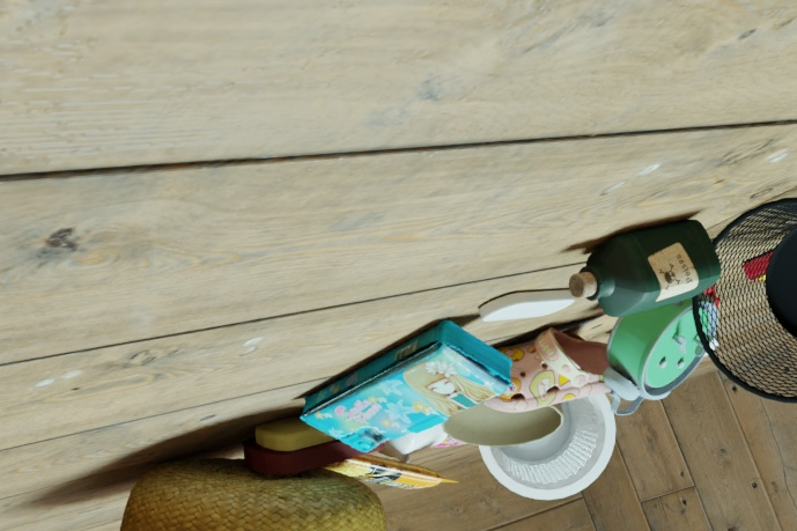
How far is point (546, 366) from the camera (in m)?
1.20
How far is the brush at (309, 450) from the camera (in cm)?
121.3
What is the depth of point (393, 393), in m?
1.04
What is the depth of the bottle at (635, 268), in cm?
88.3
